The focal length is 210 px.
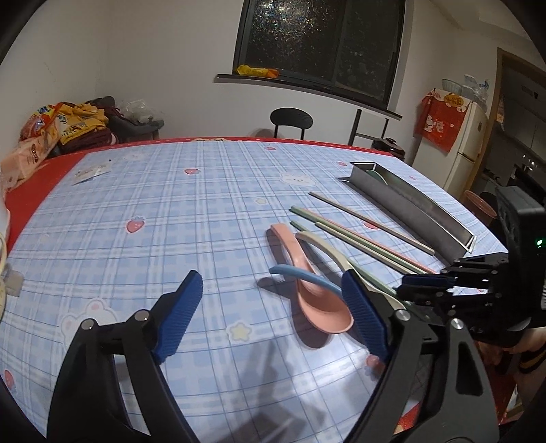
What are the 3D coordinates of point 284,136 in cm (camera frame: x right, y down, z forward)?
(7.3, -53.8, 129.3)

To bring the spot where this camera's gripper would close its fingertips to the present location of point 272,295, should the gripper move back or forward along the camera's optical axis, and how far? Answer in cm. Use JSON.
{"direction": "forward", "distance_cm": 4.6}

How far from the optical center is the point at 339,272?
20.9 cm

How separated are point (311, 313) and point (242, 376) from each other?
0.072 m

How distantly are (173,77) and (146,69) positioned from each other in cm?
18.2

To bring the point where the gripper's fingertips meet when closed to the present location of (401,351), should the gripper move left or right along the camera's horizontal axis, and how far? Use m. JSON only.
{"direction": "right", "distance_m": 0.043}

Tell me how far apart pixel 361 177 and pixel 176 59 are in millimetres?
1155

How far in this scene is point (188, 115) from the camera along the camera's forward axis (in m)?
1.046

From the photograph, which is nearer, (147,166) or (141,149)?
(147,166)

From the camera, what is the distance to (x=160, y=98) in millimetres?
923

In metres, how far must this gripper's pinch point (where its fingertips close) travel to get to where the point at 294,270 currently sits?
0.042

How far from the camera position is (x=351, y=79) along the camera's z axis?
133.0 cm

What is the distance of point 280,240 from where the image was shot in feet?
0.717

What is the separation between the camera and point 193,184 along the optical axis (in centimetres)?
30.8

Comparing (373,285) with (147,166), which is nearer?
(373,285)

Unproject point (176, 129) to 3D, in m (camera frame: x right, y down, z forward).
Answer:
(-0.570, -0.527, 1.068)

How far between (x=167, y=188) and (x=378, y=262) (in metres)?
0.310

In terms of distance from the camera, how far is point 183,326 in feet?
0.248

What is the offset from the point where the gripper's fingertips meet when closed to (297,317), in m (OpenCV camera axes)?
(0.020, 0.047, 0.030)

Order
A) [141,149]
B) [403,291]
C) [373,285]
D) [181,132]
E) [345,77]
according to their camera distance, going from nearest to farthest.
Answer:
[403,291]
[373,285]
[141,149]
[181,132]
[345,77]

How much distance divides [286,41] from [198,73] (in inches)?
24.58

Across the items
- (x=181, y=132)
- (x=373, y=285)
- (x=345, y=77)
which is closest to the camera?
(x=373, y=285)

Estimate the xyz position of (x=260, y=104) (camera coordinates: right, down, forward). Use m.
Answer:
(-0.078, -0.700, 1.155)

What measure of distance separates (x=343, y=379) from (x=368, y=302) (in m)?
0.091

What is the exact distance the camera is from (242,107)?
1.133 meters

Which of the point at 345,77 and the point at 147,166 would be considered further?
the point at 345,77

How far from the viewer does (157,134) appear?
963mm
